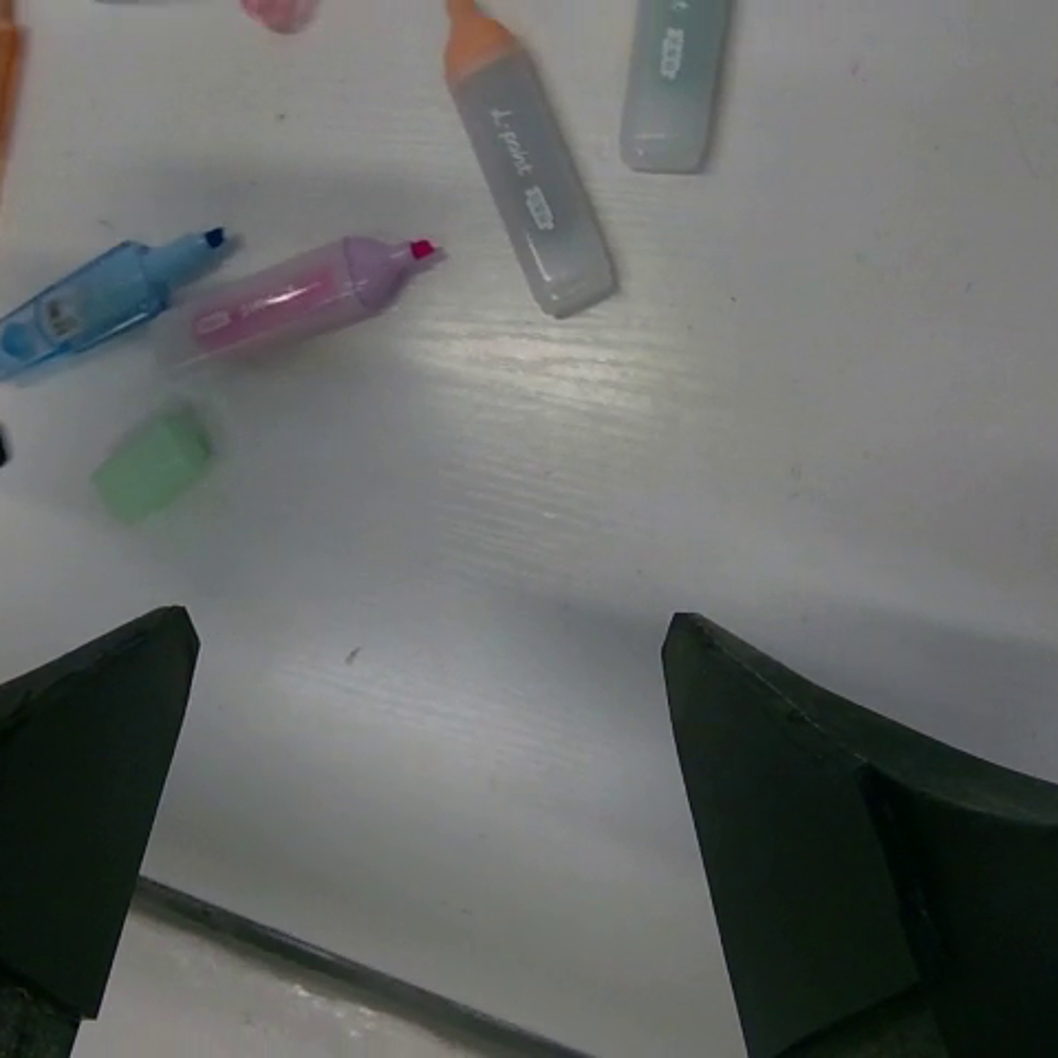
Prompt: Looking at this photo, what's the depth of the pink highlighter at (347, 281)? Roughly is fine.
Response: It's roughly 27 cm from the lens.

Prompt: Can you tell whether the pink highlighter at (347, 281) is broader than 1.1 cm?
Response: Yes.

Prompt: From this vantage point, how far off is the orange cap at (479, 38)? Roughly is fine.
Response: 25 cm or so.

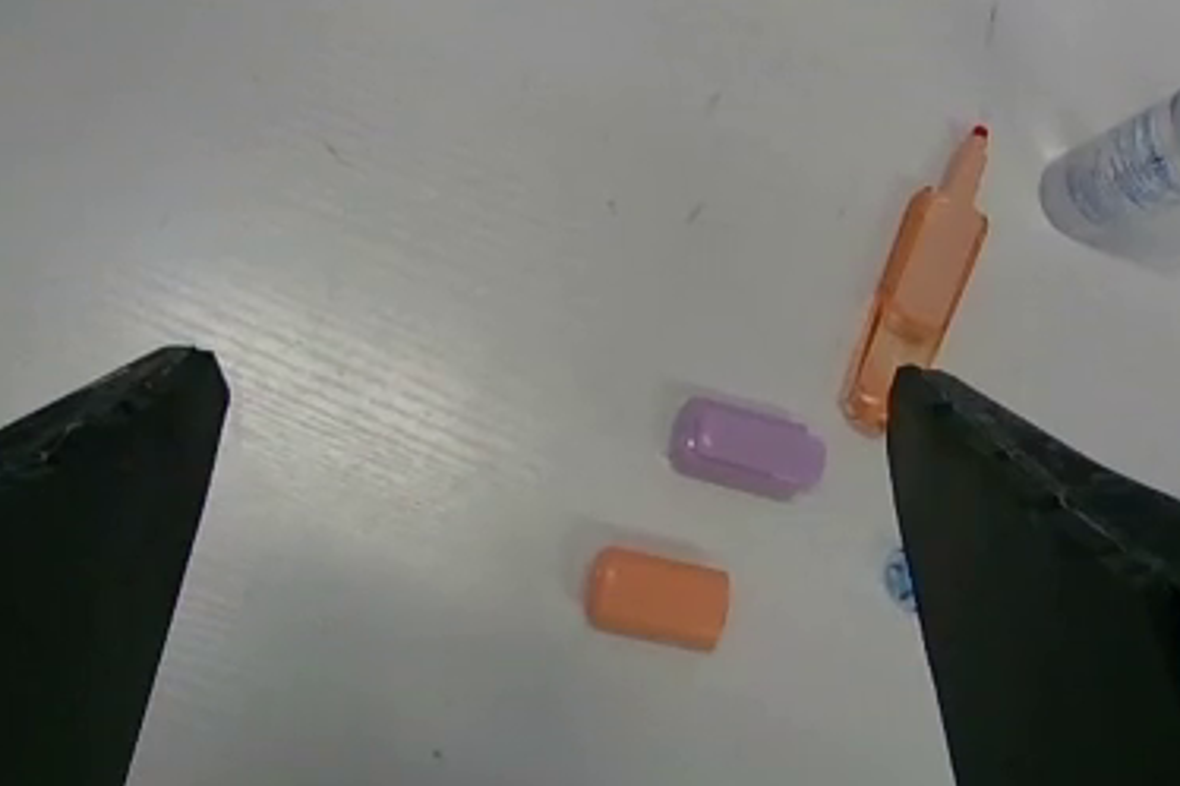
Prompt: Looking at this photo, what's the depth of the orange cap at (642, 598)? Roughly is fine.
Response: It's roughly 36 cm from the lens.

Prompt: Can you tell whether the purple highlighter at (755, 449) is broader than 4.4 cm?
Response: No.

Prompt: From this vantage point, how far off is the orange highlighter at (944, 235)? Roughly is fine.
Response: 41 cm or so.

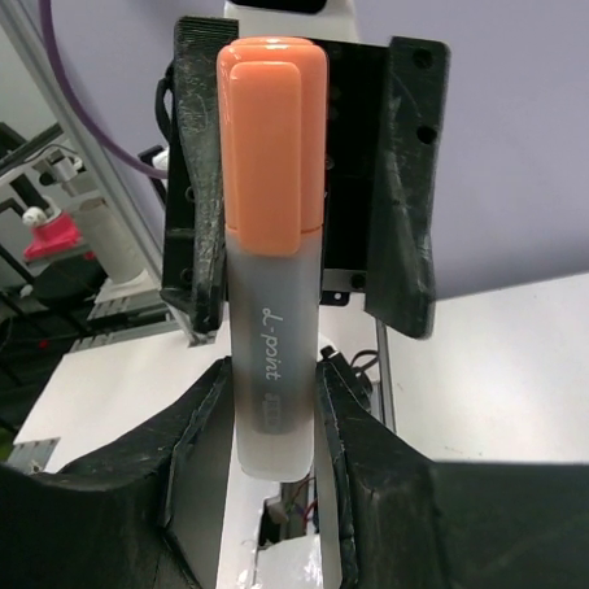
Prompt: Looking at this photo, what's the depth of the orange highlighter? Roughly is fine.
Response: It's roughly 10 cm from the lens.

Prompt: Can you tell whether the orange highlighter is broader than 1 cm?
Response: Yes.

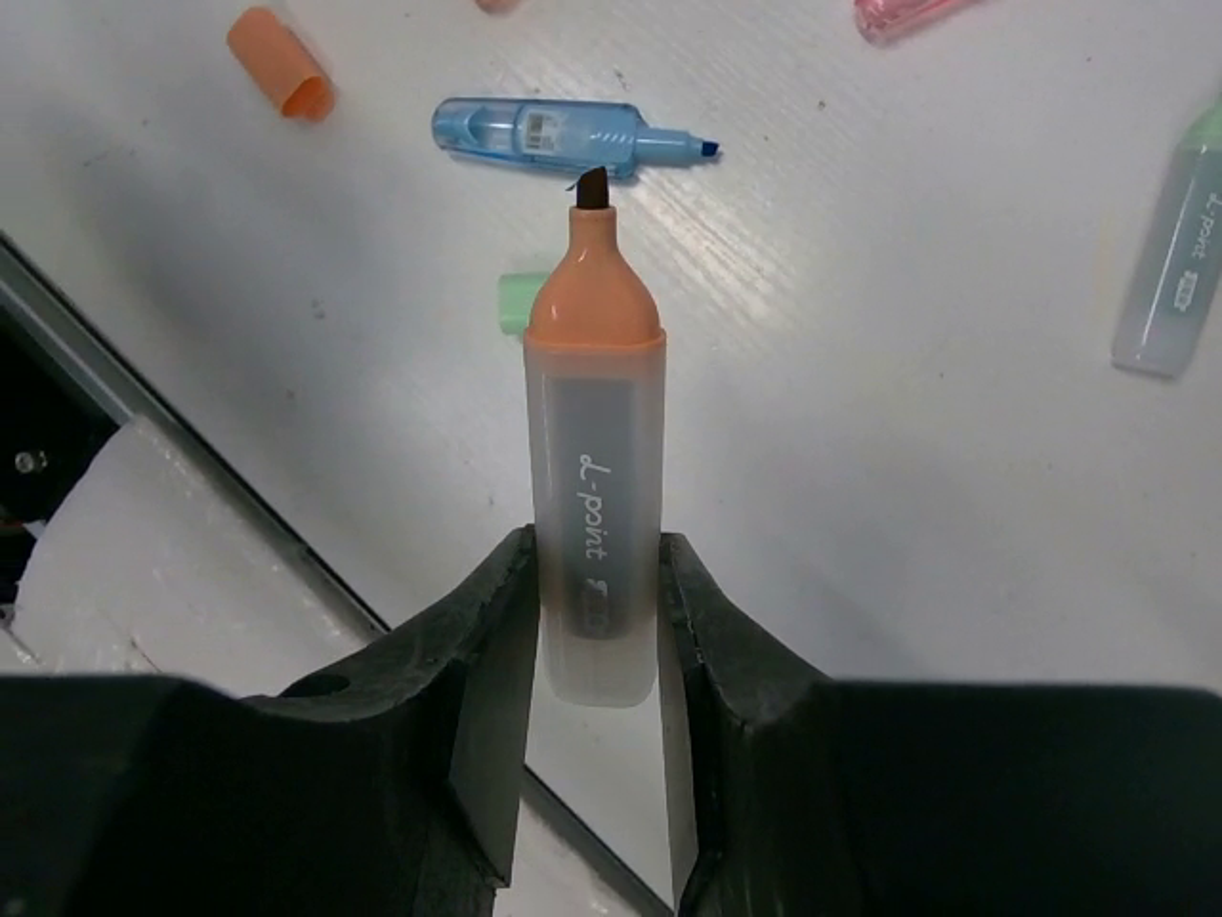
Prompt: Looking at this photo, what's the depth of the orange highlighter? Roughly is fine.
Response: It's roughly 12 cm from the lens.

